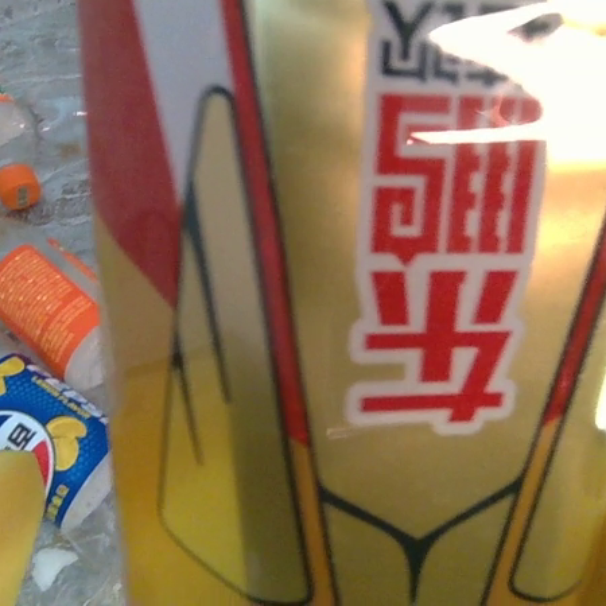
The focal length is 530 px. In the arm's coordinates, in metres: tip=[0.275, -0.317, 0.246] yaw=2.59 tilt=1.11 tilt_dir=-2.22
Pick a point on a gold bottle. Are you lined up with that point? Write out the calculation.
Gold bottle: pixel (399, 310)
Where the gripper would land if it went straight down: (277, 482)
Error right in the image ≈ 0.003 m
Error up in the image ≈ 0.003 m
Image right, in the arm's axes = (cos(yaw), sin(yaw)) = (cos(2.59), sin(2.59)) = (-0.852, 0.524)
Image up, in the arm's axes = (-sin(yaw), cos(yaw)) = (-0.524, -0.852)
Move = error right × image right + error up × image up = 0.003 × (-0.852, 0.524) + 0.003 × (-0.524, -0.852) = (-0.004, -0.001) m
Goal = tip + move = (0.275, -0.317) + (-0.004, -0.001) = (0.271, -0.318) m
Length of the move = √((-0.004)² + (-0.001)²) = 0.004 m
Lined up (within 0.02 m)? 0.004 < 0.02, so yes
